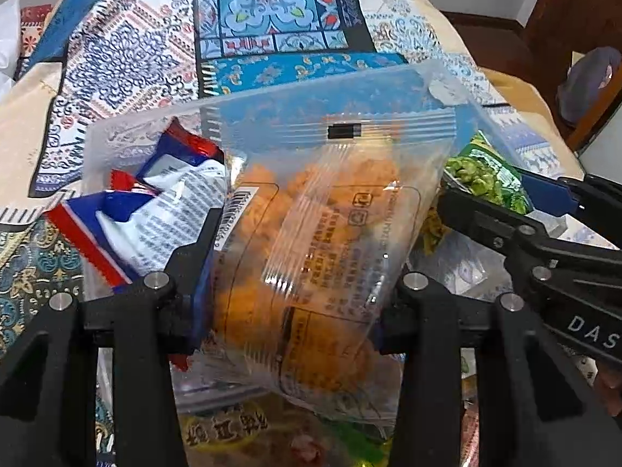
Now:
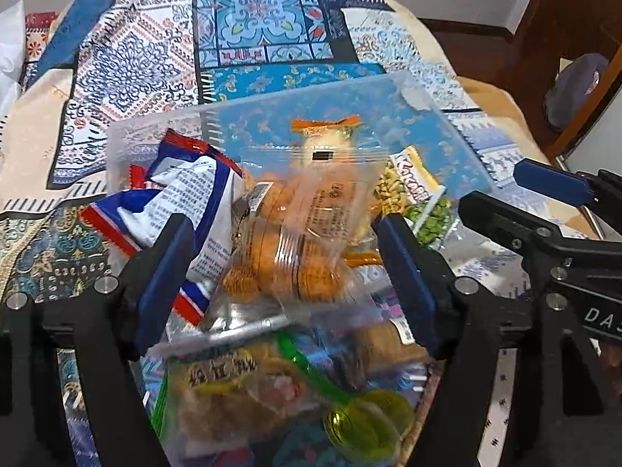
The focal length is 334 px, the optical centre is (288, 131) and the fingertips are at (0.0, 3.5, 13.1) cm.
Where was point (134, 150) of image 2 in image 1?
[123, 153]
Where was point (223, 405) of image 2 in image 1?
[230, 464]
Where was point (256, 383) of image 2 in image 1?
[268, 443]
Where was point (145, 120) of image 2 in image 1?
[137, 117]
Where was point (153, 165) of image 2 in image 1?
[144, 168]
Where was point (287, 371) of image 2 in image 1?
[305, 427]
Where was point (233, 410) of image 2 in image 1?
out of view
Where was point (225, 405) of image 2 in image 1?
[232, 464]
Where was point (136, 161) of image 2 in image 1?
[123, 165]
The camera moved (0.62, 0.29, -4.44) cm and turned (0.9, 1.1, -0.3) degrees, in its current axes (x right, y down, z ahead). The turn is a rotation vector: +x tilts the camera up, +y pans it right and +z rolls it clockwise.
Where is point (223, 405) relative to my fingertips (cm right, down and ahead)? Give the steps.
Match in image 1: (230, 464)
Lens distortion: too large to triangulate
Depth by eye ~ 12.7 cm
Right of the camera ~ -3.4 cm
Down from the camera ~ 14.1 cm
Offset = (right, down, depth) - fingertips = (-3.4, 14.1, 12.7) - (0.0, 3.5, 13.1) = (-3.4, 10.6, -0.4) cm
Between the fingers? no
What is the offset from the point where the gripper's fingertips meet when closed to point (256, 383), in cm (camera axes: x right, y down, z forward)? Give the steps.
Match in image 1: (268, 443)
Lens distortion: too large to triangulate
Depth by eye ~ 13.7 cm
Right of the camera ~ -1.7 cm
Down from the camera ~ 13.1 cm
Offset = (right, down, depth) - fingertips = (-1.7, 13.1, 13.7) - (0.0, 3.5, 13.1) = (-1.7, 9.6, 0.6) cm
Between the fingers? no
